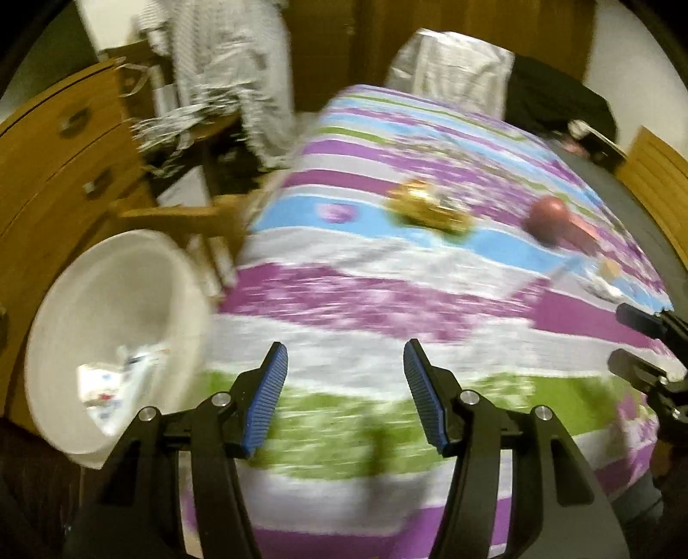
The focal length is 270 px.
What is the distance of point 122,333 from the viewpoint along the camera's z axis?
0.881 feet

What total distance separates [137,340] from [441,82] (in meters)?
1.671

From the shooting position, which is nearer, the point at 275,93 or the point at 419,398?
the point at 419,398

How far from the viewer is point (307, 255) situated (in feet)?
0.777

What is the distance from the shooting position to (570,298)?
239 millimetres

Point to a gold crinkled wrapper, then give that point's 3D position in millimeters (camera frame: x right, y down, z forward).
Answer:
(430, 206), at (91, -86, 272)

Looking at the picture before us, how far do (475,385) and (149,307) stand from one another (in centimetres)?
38.6

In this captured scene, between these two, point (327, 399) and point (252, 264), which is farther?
point (252, 264)

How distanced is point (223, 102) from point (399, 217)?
1.067 m

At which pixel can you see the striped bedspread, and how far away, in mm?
(387,293), 219 mm

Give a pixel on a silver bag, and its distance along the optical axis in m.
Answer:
[455,77], 1.041 m

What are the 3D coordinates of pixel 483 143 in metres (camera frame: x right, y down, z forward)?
(0.378, -0.392, 0.582)

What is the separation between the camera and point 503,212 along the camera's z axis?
343 millimetres

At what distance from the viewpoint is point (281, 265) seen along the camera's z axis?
0.226 metres

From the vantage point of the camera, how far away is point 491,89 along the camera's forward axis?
104.9 centimetres

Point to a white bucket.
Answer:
(115, 301)

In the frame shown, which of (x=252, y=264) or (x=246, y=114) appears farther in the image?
(x=246, y=114)

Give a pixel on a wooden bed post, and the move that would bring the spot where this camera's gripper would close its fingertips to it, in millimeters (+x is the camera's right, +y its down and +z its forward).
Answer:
(206, 219), offset (-157, -108, 128)

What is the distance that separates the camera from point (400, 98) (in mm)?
803

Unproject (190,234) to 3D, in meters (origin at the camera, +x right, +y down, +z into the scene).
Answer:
(-0.203, -0.066, 0.294)

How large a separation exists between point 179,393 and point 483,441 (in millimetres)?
180

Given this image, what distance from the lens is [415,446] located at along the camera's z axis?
0.443ft
